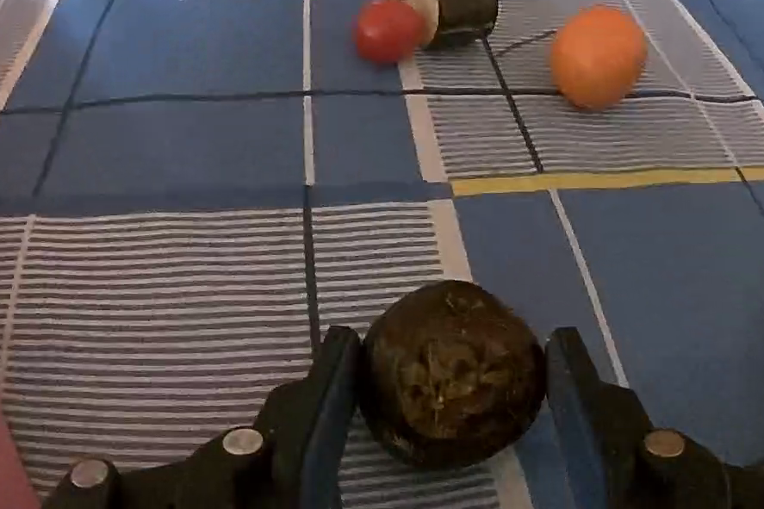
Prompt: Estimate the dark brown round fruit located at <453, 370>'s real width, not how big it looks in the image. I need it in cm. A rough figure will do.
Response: Approx. 4 centimeters.

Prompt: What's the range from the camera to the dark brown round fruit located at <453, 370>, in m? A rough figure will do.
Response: Approx. 0.10 meters.

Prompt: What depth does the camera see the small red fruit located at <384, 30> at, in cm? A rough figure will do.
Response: Approx. 19 centimeters.

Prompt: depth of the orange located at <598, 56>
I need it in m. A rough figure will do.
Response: Approx. 0.18 meters.

